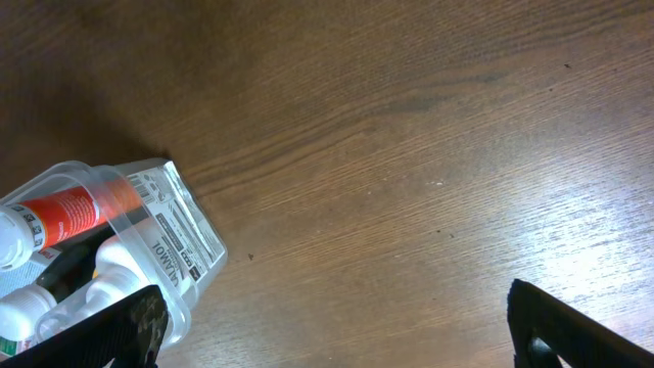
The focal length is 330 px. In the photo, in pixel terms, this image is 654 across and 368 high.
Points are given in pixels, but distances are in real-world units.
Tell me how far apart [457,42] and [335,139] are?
114 mm

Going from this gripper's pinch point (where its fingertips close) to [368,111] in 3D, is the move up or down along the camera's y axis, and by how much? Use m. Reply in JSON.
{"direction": "up", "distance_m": 0.090}

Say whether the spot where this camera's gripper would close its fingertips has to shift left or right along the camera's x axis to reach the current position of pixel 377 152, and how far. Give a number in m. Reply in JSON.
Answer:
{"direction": "right", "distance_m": 0.043}

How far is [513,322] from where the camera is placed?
3.43 inches

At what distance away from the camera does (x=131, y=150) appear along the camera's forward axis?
0.294 metres

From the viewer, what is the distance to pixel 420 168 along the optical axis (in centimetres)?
26.4

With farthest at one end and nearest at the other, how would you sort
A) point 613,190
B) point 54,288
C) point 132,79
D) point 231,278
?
1. point 231,278
2. point 132,79
3. point 613,190
4. point 54,288

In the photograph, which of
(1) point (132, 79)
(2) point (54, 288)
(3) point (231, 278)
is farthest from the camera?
(3) point (231, 278)

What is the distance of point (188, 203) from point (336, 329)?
17.7cm

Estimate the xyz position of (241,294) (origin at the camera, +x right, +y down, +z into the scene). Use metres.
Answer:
(-0.079, 0.107, 0.316)

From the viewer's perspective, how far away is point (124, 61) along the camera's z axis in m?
0.276

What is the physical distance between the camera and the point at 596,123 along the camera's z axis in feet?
0.787

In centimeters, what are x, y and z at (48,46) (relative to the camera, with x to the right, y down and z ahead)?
(-23.6, -11.7, 28.1)

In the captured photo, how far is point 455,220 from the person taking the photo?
0.271 meters

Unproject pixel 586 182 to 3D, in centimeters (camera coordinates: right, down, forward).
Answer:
(20.0, 0.0, 25.1)

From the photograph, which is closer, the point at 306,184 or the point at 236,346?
the point at 306,184

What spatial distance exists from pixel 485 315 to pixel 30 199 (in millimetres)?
338

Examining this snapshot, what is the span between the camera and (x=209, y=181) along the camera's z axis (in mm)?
291

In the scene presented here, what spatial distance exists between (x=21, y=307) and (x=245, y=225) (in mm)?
156

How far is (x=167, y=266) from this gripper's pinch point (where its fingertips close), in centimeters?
16.1

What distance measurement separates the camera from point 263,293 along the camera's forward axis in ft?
1.024

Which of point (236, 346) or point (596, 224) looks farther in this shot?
point (236, 346)

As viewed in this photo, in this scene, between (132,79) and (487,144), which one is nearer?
(487,144)

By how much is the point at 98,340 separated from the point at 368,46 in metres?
0.238

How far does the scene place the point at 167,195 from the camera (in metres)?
0.254

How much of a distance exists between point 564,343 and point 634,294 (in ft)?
0.945

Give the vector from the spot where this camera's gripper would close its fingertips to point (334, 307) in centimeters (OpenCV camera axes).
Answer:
(1.0, 8.0, 21.1)
